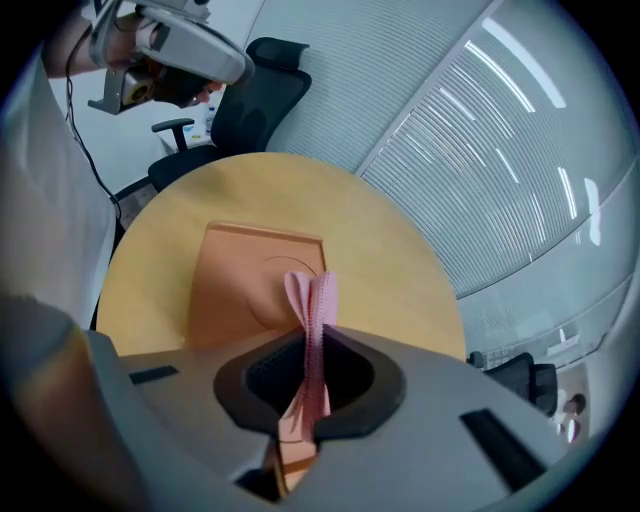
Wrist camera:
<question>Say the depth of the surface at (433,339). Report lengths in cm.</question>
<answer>32.7 centimetres.</answer>
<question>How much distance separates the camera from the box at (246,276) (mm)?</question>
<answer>144 millimetres.</answer>
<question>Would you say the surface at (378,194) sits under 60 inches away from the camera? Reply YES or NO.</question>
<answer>YES.</answer>
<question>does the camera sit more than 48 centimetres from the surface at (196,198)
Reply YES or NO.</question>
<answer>NO.</answer>
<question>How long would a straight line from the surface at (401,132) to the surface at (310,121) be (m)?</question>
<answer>0.499 metres.</answer>
